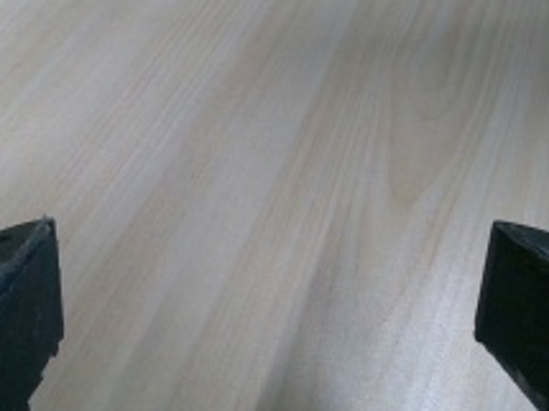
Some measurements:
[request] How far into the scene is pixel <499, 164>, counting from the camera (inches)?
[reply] 7.3
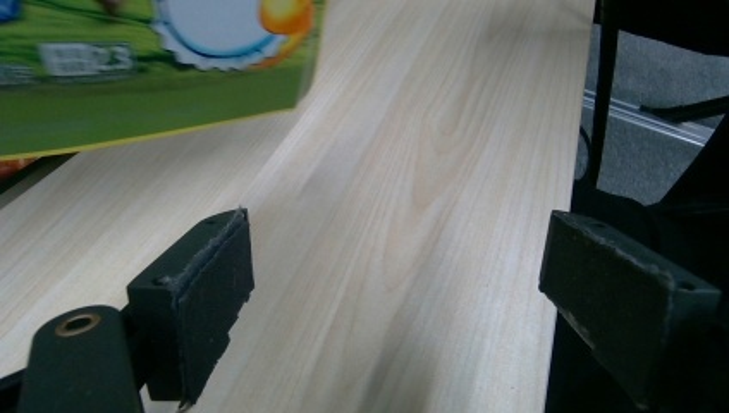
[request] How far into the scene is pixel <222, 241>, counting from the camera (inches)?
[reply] 3.2
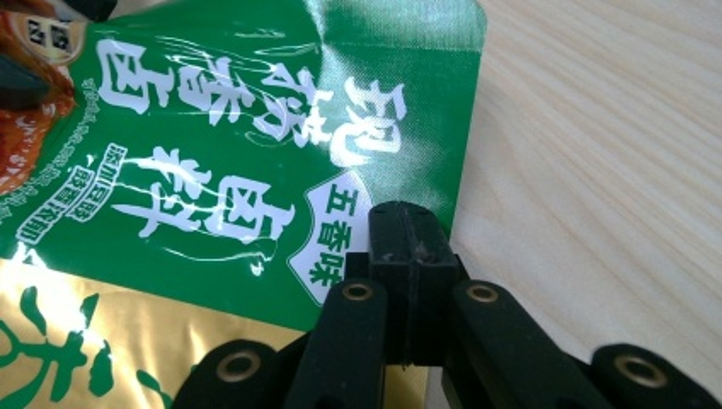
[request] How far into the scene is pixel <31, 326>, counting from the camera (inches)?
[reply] 3.2
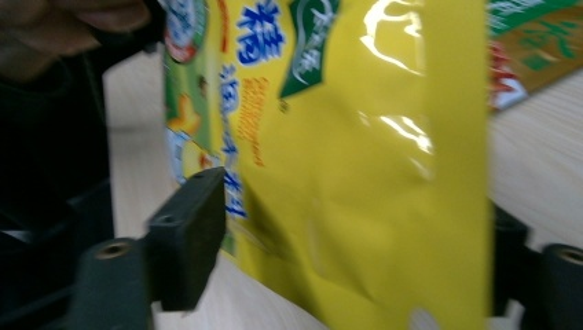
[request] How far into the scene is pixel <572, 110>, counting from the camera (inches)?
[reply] 7.2
